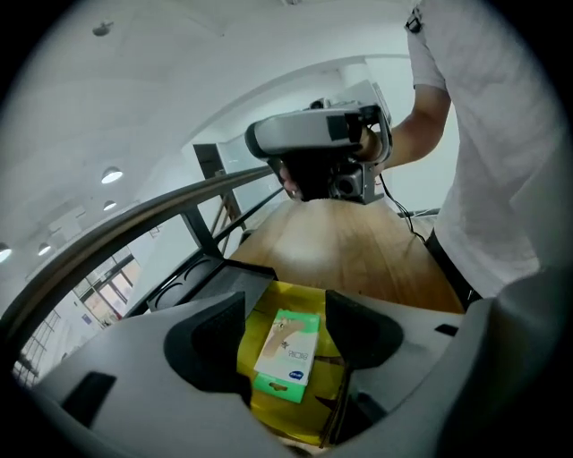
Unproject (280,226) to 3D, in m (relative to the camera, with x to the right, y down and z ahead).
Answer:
(-0.028, -0.008, 0.591)

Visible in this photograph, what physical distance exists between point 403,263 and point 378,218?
229 mm

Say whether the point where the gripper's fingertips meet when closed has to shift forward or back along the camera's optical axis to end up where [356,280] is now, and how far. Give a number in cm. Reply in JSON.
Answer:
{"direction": "forward", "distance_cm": 14.6}

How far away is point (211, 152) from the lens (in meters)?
4.226

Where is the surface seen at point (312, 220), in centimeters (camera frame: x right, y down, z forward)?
(10.9, -3.4, 56.2)

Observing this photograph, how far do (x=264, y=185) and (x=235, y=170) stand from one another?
210.5 cm

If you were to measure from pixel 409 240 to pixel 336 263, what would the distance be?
0.723ft

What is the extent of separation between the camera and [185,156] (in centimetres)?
317.8

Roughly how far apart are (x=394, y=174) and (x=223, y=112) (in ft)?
10.475

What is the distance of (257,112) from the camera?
3731 millimetres

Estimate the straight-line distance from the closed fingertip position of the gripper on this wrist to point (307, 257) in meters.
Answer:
0.265

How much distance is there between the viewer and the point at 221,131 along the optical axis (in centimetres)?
427.8

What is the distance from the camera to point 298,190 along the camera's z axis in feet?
0.463

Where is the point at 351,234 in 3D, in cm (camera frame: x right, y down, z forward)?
(20.1, 1.9, 39.9)

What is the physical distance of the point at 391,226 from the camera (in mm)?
368

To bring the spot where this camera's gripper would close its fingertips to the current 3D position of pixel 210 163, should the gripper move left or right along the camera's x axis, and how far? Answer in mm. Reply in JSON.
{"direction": "left", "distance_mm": 2759}

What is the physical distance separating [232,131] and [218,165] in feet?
4.754

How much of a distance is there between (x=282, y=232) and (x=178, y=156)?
4586 mm

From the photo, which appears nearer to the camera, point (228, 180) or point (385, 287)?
point (385, 287)

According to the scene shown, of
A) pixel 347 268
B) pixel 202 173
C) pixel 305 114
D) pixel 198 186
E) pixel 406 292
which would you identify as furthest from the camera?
pixel 202 173

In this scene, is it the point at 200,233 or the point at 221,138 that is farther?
the point at 221,138

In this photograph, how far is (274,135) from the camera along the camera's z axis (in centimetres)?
7.3

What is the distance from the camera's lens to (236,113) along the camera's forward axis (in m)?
3.702

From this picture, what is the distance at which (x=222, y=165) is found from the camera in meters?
4.712

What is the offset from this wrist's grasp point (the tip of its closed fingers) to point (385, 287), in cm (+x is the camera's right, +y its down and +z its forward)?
(18.3, 6.2, 10.7)

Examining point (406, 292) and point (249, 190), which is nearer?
point (406, 292)

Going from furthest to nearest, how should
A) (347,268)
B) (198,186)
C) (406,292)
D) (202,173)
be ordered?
(202,173) > (198,186) > (347,268) > (406,292)
